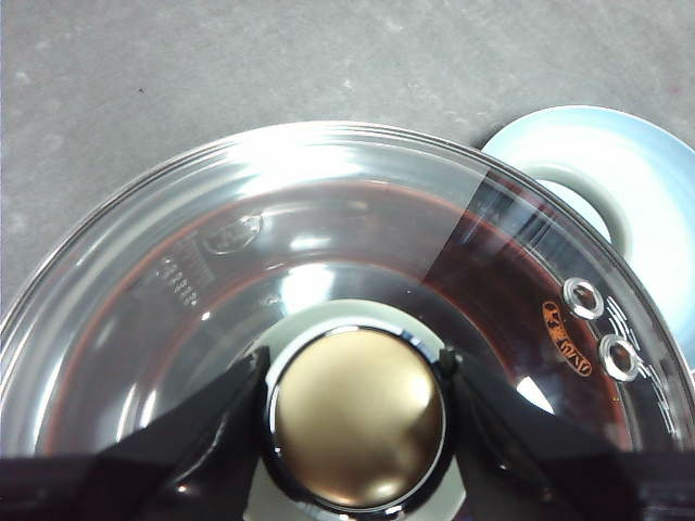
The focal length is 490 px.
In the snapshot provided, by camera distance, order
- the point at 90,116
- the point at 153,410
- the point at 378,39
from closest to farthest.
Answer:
1. the point at 153,410
2. the point at 90,116
3. the point at 378,39

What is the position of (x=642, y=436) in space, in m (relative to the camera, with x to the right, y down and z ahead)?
(0.104, 0.064, 0.179)

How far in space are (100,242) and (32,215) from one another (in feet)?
0.620

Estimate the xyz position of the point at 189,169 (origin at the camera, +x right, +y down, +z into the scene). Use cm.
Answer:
(-6.6, -3.6, 19.6)

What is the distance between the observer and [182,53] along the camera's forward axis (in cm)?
38.4

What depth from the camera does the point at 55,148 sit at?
34.6 centimetres

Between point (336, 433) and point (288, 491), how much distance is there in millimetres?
16

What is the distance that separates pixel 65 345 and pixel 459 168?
0.166 m

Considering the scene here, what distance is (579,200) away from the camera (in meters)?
0.361

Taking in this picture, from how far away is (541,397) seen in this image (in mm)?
193

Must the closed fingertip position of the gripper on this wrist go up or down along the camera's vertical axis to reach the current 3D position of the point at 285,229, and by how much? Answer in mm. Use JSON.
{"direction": "up", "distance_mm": 41}

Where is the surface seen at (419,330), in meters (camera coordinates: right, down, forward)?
(0.019, 0.021, 0.147)

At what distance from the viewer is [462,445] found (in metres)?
0.111

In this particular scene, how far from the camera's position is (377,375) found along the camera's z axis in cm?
10.7

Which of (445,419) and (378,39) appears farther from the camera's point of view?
(378,39)

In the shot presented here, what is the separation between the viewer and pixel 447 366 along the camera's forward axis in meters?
0.118

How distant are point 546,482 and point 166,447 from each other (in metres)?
0.060

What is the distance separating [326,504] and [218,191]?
13.5cm

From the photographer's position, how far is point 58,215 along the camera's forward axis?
32.8 centimetres

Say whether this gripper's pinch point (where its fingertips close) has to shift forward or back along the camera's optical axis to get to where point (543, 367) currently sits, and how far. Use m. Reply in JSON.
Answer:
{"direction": "forward", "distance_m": 0.062}

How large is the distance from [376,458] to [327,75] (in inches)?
13.44

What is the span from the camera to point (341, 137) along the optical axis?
0.206 m

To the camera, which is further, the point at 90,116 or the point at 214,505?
the point at 90,116

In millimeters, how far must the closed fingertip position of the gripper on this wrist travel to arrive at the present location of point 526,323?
95

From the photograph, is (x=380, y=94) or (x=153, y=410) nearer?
(x=153, y=410)

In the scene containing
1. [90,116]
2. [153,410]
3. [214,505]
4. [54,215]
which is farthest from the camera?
[90,116]

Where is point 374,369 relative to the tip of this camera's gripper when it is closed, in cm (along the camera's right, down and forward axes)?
(0.4, -0.3, -2.5)
